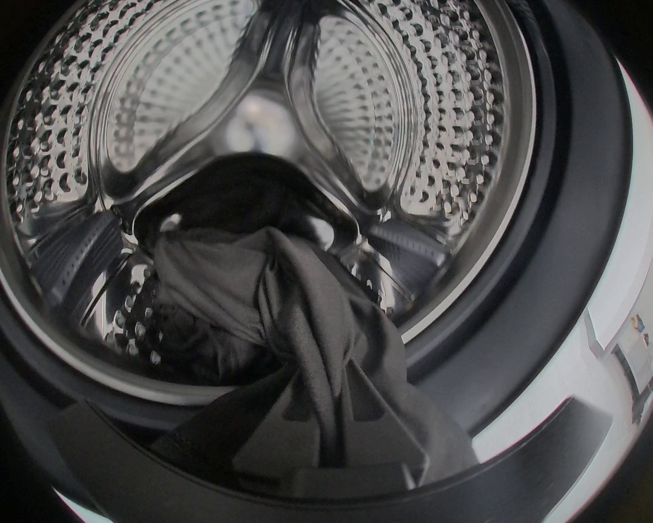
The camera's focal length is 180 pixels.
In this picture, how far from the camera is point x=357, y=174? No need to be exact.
Close to 275 millimetres.
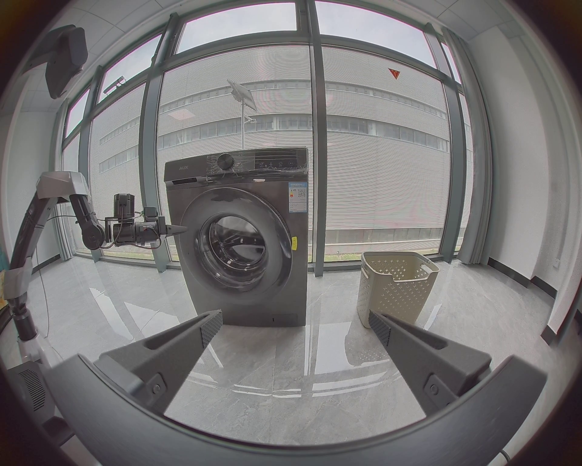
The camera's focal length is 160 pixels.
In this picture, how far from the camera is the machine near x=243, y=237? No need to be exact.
Close to 644 millimetres.
